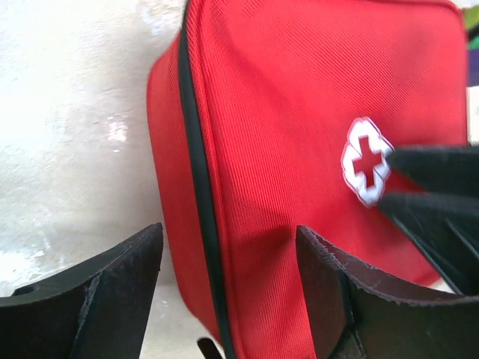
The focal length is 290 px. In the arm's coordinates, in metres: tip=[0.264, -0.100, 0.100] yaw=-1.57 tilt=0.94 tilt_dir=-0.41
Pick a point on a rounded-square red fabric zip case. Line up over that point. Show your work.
Rounded-square red fabric zip case: at (281, 100)
Spot straight below the gripper: (228, 230)
Gap right in the image ≈ 0.029 m
Gap up in the image ≈ 0.068 m
Image right, in the arm's axes = (cos(yaw), sin(yaw)) = (cos(-1.57), sin(-1.57)) = (0.001, -1.000)
Image up, in the arm's axes = (-sin(yaw), cos(yaw)) = (1.000, 0.001)
Move = gap right * image right + gap up * image up = 0.029 * (0.001, -1.000) + 0.068 * (1.000, 0.001) = (0.068, -0.029) m
New position = tip + move = (0.264, -0.100) + (0.068, -0.029) = (0.332, -0.129) m
Length of the move = sqrt(0.068^2 + (-0.029)^2) = 0.074 m
Lined up already (within 0.02 m)? 0.074 >= 0.02, so no
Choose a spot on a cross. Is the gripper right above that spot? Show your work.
Cross: at (364, 164)
Spot straight below the gripper: (228, 230)
Gap right in the image ≈ 0.102 m
Gap up in the image ≈ 0.036 m
Image right, in the arm's axes = (cos(yaw), sin(yaw)) = (cos(-1.57), sin(-1.57)) = (0.001, -1.000)
Image up, in the arm's axes = (-sin(yaw), cos(yaw)) = (1.000, 0.001)
Move = gap right * image right + gap up * image up = 0.102 * (0.001, -1.000) + 0.036 * (1.000, 0.001) = (0.036, -0.102) m
New position = tip + move = (0.264, -0.100) + (0.036, -0.102) = (0.300, -0.202) m
Length of the move = sqrt(0.036^2 + (-0.102)^2) = 0.108 m
Lined up (within 0.02 m)? 0.108 >= 0.02, so no
